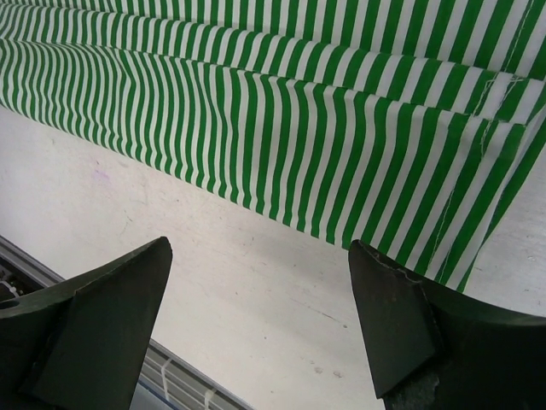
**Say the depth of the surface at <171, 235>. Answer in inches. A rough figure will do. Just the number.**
11

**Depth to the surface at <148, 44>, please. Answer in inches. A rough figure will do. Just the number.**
8

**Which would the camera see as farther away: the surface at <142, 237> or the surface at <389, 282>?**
surface at <142, 237>

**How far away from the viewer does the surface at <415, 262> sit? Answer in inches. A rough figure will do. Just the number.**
7

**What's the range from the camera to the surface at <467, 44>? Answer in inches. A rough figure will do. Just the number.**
5

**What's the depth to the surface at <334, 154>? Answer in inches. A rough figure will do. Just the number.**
7

